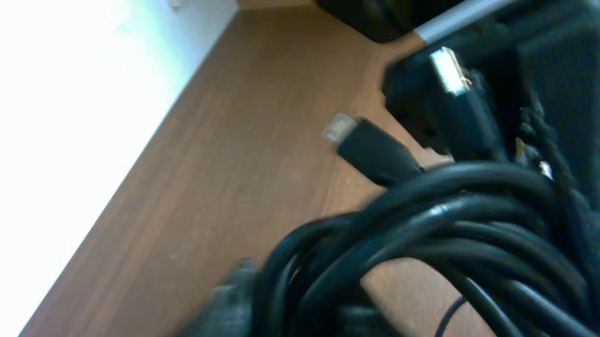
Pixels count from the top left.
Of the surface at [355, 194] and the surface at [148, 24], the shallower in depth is the surface at [355, 194].
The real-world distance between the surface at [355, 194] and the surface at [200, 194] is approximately 271 mm.
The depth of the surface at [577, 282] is 73 mm.
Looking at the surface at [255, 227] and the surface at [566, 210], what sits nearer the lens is the surface at [566, 210].
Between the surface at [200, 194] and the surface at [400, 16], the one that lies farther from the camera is the surface at [200, 194].
